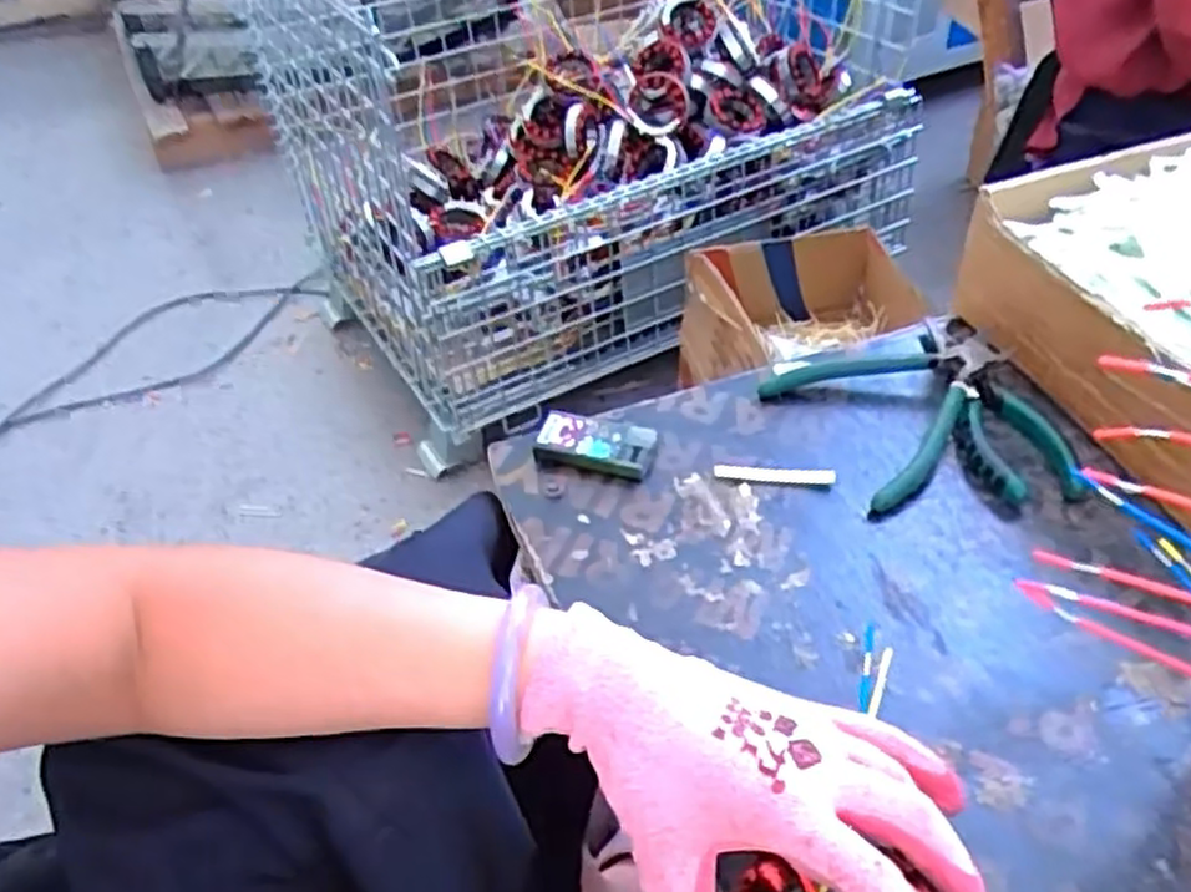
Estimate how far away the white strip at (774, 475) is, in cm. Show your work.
Endpoints: (713, 472), (836, 478)
Physical size ≈ 7.1 cm
Size in the image = √((836 - 713)² + (478 - 472)²) = 123 px
Focal length ≈ 940 px
Depth = focal length · physical size / size in the image = 940 · 7.1 / 123 = 54.3 cm
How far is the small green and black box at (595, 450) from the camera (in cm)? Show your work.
Endpoints: (537, 434), (655, 456)
Physical size ≈ 7.1 cm
Size in the image = √((655 - 537)² + (456 - 434)²) = 120 px
Depth = focal length · physical size / size in the image = 940 · 7.1 / 120 = 55.6 cm
